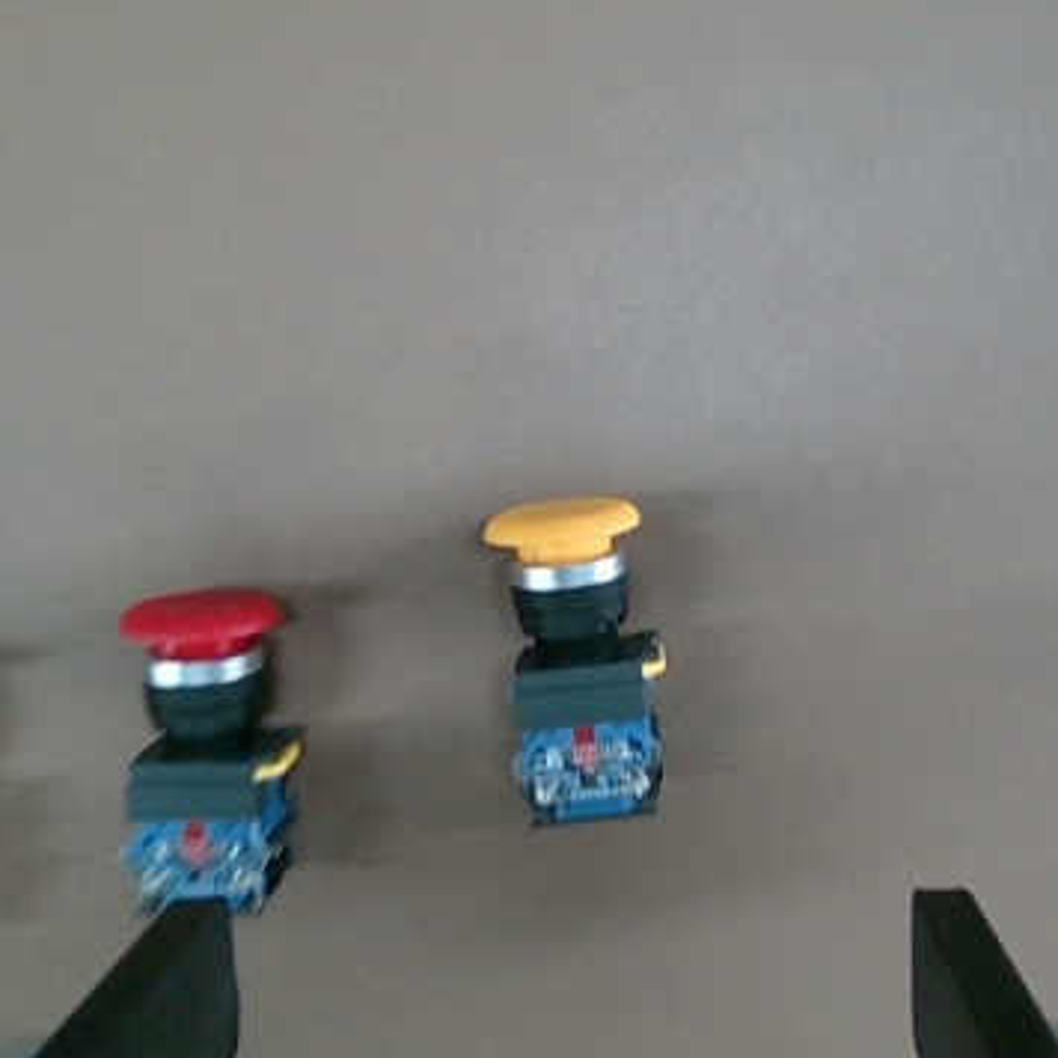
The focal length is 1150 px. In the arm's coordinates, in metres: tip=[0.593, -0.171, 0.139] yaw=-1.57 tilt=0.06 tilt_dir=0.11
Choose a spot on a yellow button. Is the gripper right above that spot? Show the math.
Yellow button: pixel (578, 658)
Where the gripper would land: (604, 707)
Error right in the picture ~ -0.007 m
Error up in the picture ~ 0.011 m
Picture right, in the arm's axes = (cos(yaw), sin(yaw)) = (cos(-1.57), sin(-1.57)) = (0.001, -1.000)
Picture up, in the arm's axes = (-sin(yaw), cos(yaw)) = (1.000, 0.001)
Move = error right * picture right + error up * picture up = -0.007 * (0.001, -1.000) + 0.011 * (1.000, 0.001) = (0.011, 0.007) m
Goal = tip + move = (0.593, -0.171) + (0.011, 0.007) = (0.604, -0.164) m
Distance to move = sqrt(0.011**2 + 0.007**2) = 0.013 m
Lined up (within 0.02 m)? 0.013 < 0.02, so yes
